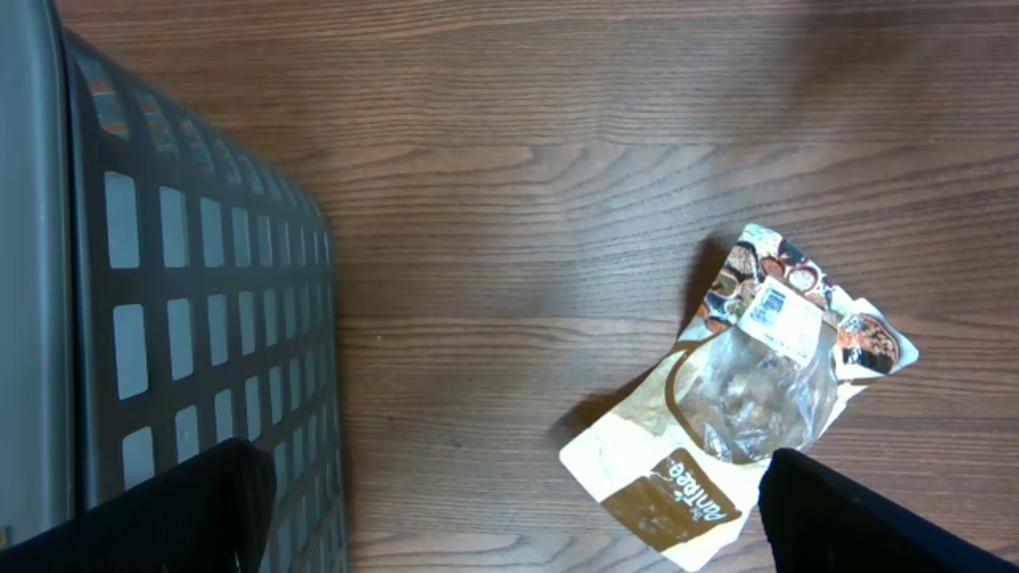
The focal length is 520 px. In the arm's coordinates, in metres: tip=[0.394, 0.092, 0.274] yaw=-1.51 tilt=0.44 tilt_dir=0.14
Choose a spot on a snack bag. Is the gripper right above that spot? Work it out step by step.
Snack bag: pixel (784, 347)
Spot straight below the gripper: (522, 327)
Error right in the picture ~ 0.166 m
Error up in the picture ~ -0.006 m
Picture right, in the arm's axes = (cos(yaw), sin(yaw)) = (cos(-1.51), sin(-1.51)) = (0.061, -0.998)
Picture up, in the arm's axes = (-sin(yaw), cos(yaw)) = (0.998, 0.061)
Move = error right * picture right + error up * picture up = 0.166 * (0.061, -0.998) + (-0.006) * (0.998, 0.061) = (0.004, -0.166) m
New position = tip + move = (0.394, 0.092) + (0.004, -0.166) = (0.398, -0.074) m
Distance to move = sqrt(0.004**2 + (-0.166)**2) = 0.166 m
Lined up (within 0.02 m)? 0.166 >= 0.02, so no
